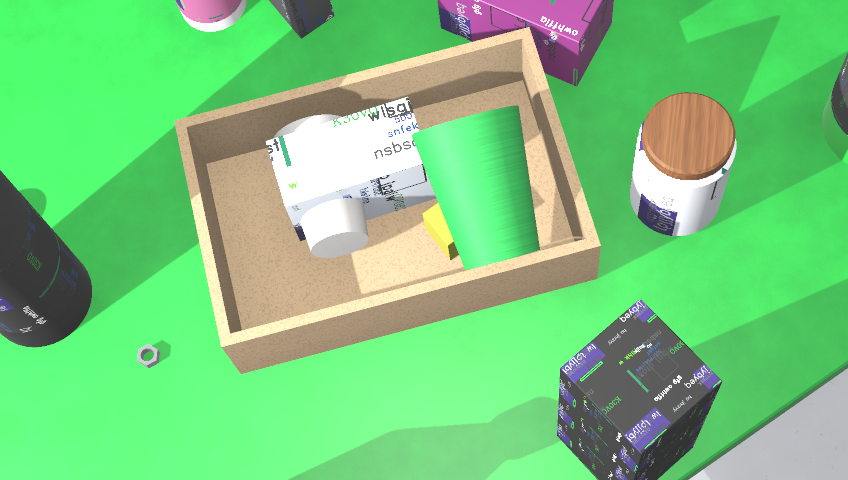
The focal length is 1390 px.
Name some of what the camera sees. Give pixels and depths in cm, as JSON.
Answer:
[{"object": "nut", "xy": [144, 351], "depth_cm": 113.8}]

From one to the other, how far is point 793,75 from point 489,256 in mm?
337

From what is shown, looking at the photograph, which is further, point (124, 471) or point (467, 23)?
point (467, 23)

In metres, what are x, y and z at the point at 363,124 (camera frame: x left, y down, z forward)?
(0.048, -0.093, 1.115)

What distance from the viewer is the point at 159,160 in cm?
120.6

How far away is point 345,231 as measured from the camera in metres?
1.103

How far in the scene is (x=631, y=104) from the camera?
1190mm

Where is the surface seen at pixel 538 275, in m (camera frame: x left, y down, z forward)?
(-0.090, 0.028, 1.092)

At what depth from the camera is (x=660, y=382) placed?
2.965 feet

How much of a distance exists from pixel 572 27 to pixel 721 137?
17.0 centimetres

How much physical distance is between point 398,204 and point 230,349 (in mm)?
192

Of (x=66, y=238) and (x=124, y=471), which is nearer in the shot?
(x=124, y=471)

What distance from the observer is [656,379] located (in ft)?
2.968

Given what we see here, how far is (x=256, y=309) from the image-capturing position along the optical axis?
3.758 ft

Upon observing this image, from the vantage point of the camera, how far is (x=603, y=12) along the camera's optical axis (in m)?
1.165

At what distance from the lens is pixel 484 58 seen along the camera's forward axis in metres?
1.151

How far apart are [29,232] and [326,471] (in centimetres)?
29.3
